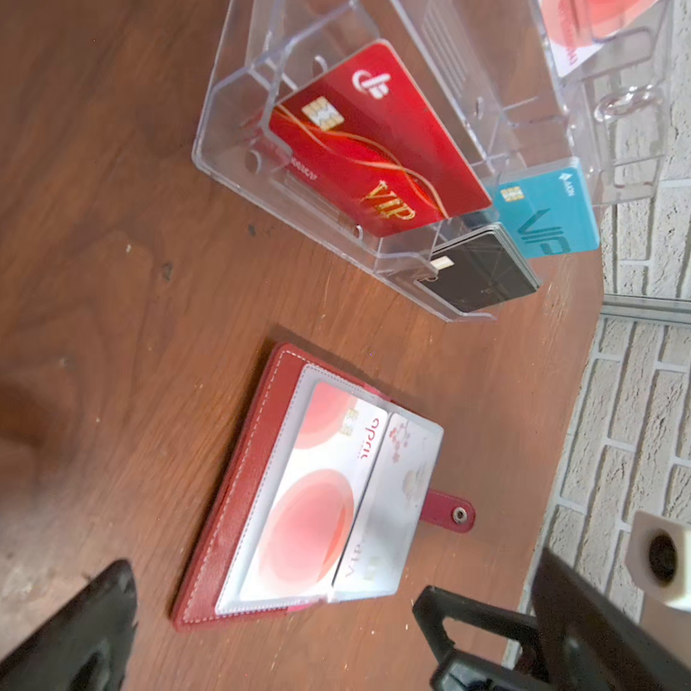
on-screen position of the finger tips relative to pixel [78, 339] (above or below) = Below
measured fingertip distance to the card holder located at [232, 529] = 67 mm
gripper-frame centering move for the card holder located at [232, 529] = Left: 36 mm, down: 36 mm
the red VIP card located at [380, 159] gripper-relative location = Right: 17 mm, up: 79 mm, forward: 86 mm
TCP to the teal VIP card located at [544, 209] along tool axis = 136 mm
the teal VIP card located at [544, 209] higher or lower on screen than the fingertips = Higher
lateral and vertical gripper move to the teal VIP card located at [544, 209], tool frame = Right: 102 mm, up: 56 mm
